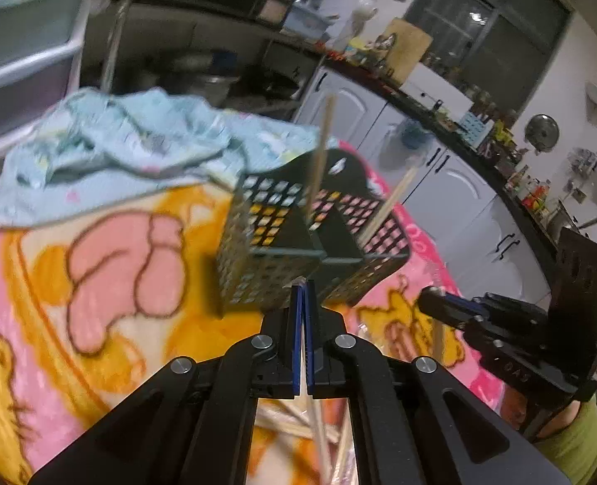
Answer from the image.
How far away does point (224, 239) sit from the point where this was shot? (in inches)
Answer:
Looking through the camera, point (224, 239) is about 9in away.
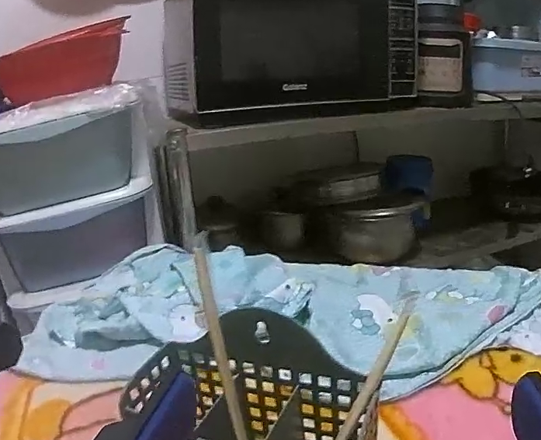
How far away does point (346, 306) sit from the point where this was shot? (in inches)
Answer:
Looking through the camera, point (346, 306) is about 22in away.
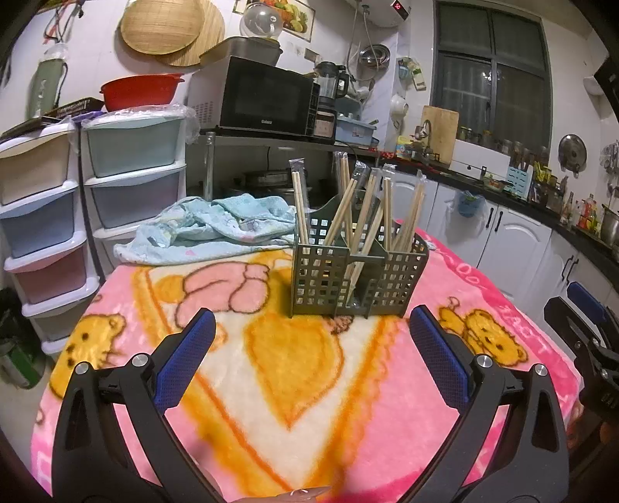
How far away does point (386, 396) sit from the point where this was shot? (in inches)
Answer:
Looking through the camera, point (386, 396) is about 8in away.
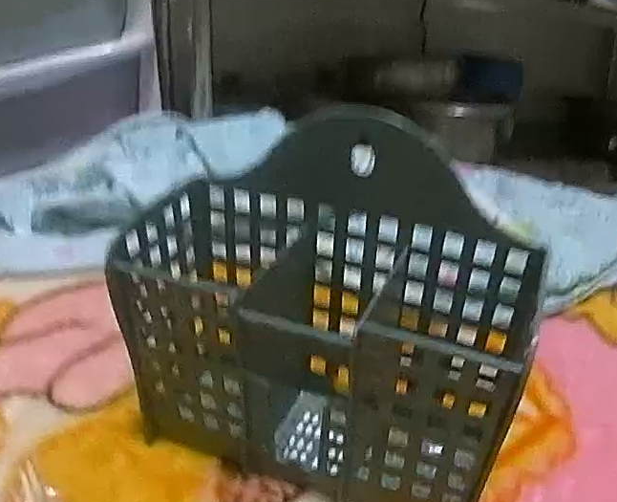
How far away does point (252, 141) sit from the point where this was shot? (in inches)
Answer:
Looking through the camera, point (252, 141) is about 23in away.
